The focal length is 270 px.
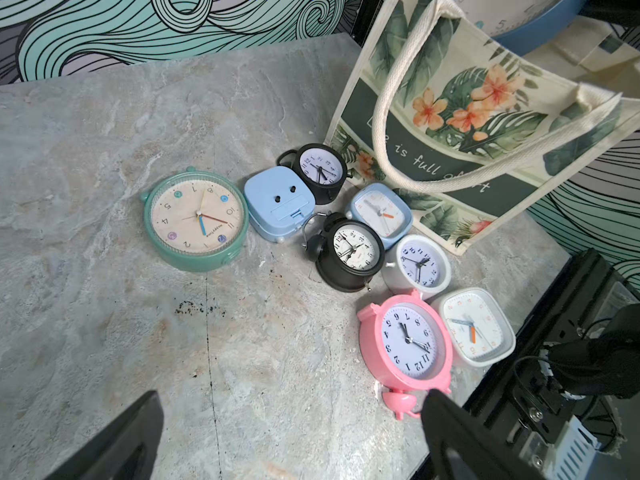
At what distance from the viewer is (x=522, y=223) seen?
58.0 cm

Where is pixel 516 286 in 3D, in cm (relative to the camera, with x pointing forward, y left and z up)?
(49.3, -33.0, -7.5)

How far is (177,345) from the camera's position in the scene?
0.925 ft

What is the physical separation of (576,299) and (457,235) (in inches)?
9.99

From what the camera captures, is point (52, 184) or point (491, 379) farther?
point (491, 379)

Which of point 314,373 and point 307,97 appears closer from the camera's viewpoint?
point 314,373

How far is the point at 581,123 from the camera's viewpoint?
10.70 inches

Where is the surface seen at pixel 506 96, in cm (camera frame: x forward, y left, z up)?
(29.5, -18.6, 13.6)

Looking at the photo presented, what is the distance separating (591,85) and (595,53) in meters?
0.073

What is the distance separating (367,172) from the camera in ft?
1.515

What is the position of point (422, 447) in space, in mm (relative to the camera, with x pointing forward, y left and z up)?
(320, -116, -225)

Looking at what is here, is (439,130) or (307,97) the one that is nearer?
(439,130)

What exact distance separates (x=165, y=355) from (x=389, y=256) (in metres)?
0.311

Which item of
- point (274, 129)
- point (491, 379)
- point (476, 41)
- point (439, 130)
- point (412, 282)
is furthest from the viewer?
point (274, 129)

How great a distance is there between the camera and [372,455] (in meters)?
0.299

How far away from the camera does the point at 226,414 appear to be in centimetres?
26.9

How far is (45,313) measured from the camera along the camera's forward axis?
25.4 cm

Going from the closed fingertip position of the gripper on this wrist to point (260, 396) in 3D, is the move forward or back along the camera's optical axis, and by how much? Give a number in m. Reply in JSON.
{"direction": "forward", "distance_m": 0.194}

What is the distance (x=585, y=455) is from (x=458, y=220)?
1.049ft

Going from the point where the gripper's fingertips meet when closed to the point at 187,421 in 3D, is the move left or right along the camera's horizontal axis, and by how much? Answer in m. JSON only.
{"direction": "left", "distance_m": 0.124}

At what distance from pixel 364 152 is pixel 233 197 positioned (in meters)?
0.216

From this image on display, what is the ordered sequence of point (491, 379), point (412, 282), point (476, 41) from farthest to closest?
point (491, 379) > point (412, 282) > point (476, 41)

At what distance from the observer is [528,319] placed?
0.471m

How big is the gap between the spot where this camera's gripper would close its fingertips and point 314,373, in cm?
24.4

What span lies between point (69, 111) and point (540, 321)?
31.52 inches

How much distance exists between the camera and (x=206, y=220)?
0.330 m

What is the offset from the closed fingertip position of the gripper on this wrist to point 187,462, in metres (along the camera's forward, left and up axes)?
(0.148, 0.118, -0.148)
